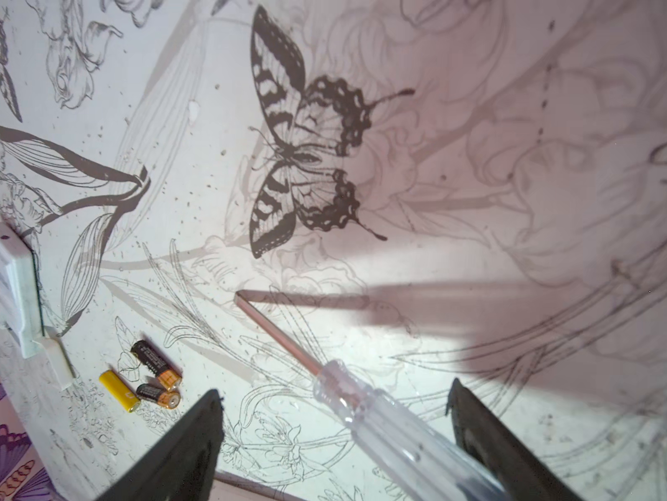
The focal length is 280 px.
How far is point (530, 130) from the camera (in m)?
0.077
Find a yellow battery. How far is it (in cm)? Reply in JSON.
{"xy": [120, 391], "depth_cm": 24.4}
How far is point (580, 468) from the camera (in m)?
0.095
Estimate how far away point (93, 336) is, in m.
0.256
